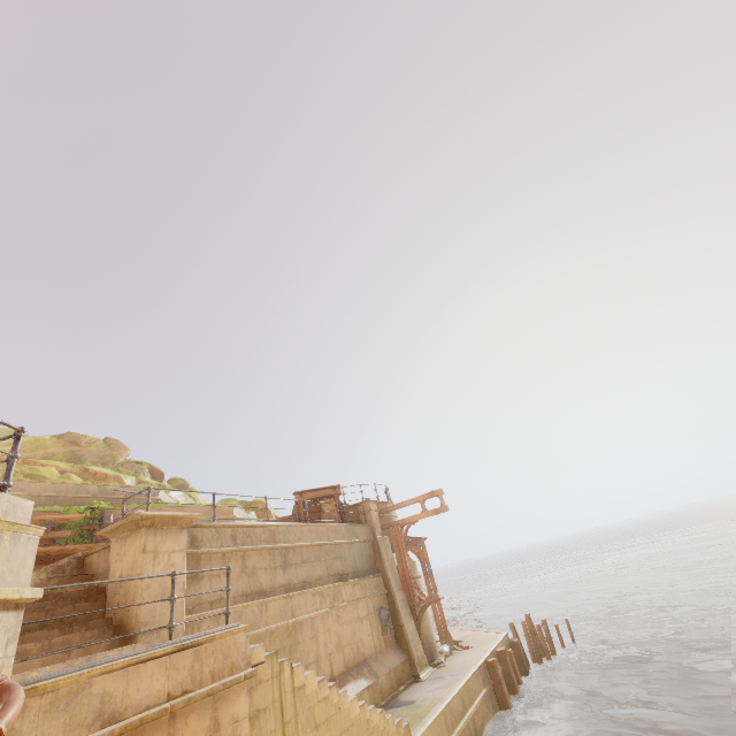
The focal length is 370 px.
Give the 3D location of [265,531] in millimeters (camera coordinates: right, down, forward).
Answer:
(-3319, 5285, 11867)

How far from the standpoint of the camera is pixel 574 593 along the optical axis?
4159 centimetres

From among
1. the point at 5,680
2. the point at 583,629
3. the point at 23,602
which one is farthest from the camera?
the point at 583,629

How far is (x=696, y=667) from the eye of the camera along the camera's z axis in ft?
51.3

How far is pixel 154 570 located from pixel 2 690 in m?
4.81

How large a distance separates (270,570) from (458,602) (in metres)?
64.3

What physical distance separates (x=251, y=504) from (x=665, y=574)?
4457 centimetres

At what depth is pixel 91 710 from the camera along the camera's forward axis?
4.55 m

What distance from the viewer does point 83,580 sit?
8.90 metres

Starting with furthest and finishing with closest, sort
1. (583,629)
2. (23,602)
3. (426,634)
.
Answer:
(583,629) > (426,634) > (23,602)

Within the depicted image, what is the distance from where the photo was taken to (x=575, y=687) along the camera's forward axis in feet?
55.0

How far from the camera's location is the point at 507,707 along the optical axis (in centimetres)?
1384

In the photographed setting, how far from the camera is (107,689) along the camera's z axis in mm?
4762

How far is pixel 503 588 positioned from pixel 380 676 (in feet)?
217

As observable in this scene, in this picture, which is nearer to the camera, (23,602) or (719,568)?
(23,602)

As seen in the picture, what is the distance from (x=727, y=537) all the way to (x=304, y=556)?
3015 inches

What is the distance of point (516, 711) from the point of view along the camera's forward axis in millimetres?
14969

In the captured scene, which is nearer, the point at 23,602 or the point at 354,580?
the point at 23,602

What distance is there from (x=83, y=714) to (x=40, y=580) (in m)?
5.43

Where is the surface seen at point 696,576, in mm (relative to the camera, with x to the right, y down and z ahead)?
(30530, 19408, 34219)

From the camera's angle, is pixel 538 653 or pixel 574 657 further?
pixel 574 657

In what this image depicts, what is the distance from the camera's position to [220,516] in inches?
707

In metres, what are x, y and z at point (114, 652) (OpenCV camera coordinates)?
(-4.63, 5.20, 6.72)
